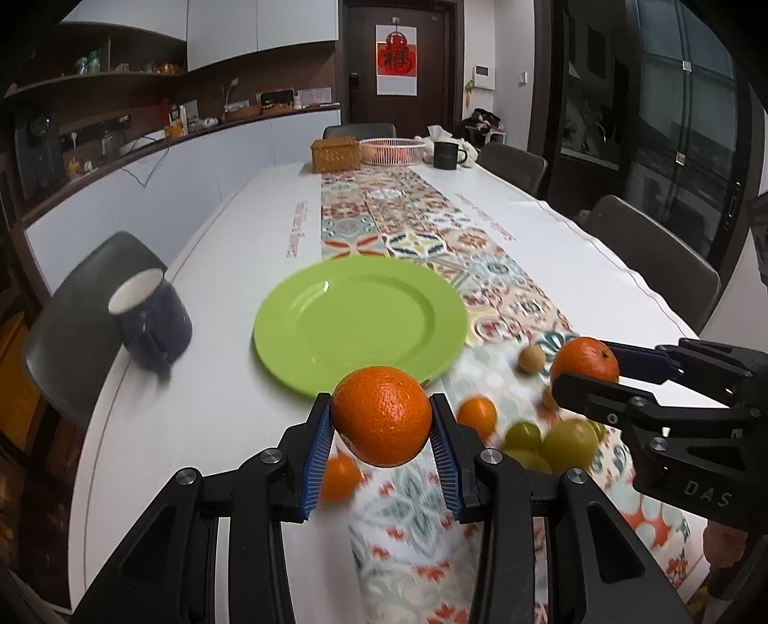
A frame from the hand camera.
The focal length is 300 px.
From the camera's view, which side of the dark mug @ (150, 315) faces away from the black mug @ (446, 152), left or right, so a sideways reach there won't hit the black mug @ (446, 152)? Left
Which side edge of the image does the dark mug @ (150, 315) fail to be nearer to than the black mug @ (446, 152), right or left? Right
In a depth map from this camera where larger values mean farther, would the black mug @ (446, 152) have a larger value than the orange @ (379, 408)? Yes
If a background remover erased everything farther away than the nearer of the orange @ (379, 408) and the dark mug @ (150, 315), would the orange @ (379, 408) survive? Yes
